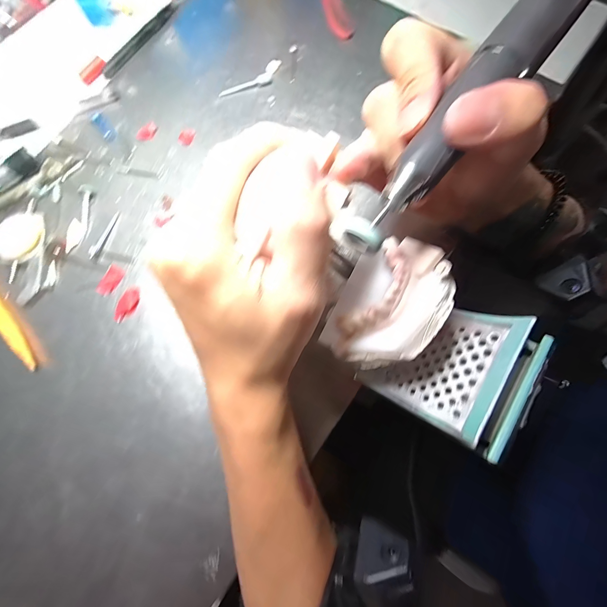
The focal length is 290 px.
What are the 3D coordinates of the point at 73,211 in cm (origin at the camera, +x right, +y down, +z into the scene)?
(-20.0, -8.0, 25.2)

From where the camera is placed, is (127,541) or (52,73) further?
(52,73)

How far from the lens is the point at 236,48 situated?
0.289 m

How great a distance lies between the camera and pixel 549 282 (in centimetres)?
22.1

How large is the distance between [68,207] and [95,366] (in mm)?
142

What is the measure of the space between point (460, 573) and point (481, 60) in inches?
26.73

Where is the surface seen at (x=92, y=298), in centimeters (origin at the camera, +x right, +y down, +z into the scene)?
(-17.3, -0.4, 23.7)

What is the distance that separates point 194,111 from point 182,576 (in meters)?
0.373

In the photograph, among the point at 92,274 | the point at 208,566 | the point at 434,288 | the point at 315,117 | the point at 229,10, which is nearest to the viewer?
the point at 434,288

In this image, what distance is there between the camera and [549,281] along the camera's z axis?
221mm

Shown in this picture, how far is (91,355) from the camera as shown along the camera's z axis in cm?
23.1

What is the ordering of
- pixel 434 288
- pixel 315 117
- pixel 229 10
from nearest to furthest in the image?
pixel 434 288, pixel 315 117, pixel 229 10

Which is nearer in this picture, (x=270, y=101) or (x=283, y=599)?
(x=283, y=599)

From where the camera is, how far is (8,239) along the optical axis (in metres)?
0.242

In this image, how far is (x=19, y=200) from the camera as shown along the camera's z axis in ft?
0.838

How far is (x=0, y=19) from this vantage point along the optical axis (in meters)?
0.274

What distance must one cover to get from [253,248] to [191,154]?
19.9 centimetres

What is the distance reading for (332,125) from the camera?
10.34 inches

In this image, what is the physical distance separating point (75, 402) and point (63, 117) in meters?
0.271

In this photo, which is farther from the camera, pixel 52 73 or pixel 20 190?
pixel 52 73

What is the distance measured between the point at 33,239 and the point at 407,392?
0.321m

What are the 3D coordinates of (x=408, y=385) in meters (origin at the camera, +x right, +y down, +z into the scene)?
(0.070, 0.054, 0.192)

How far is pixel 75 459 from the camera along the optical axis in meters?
0.214
